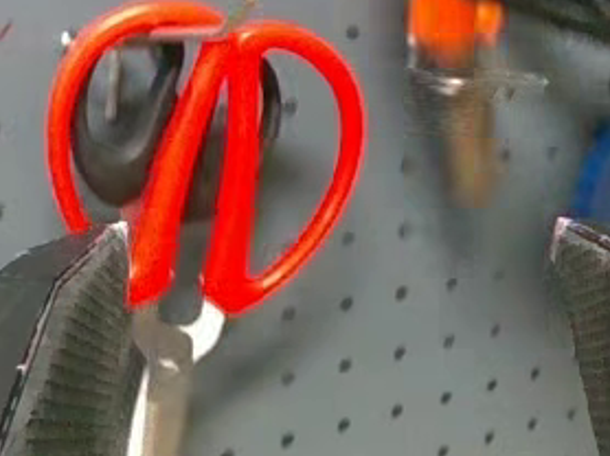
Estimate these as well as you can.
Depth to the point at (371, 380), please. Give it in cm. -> about 34.6 centimeters
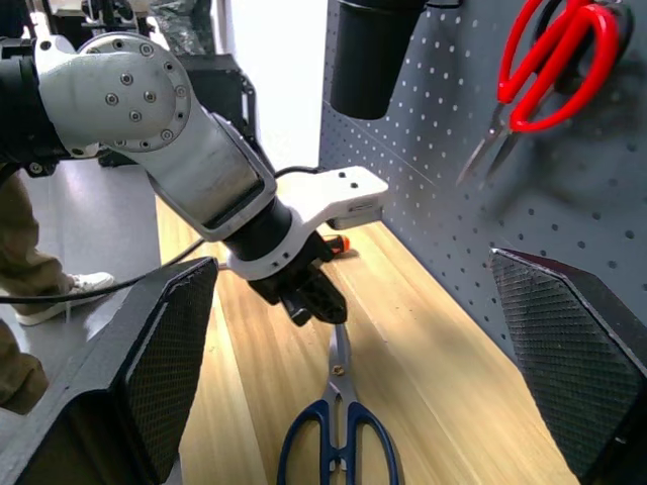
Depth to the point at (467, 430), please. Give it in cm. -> about 30.7 centimeters
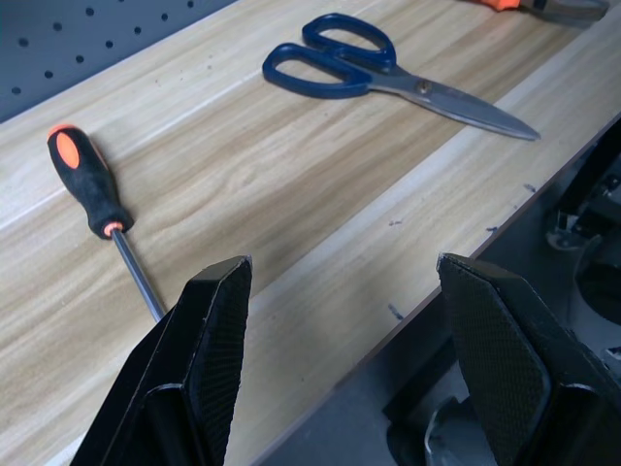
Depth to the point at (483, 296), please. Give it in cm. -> about 7.9 centimeters
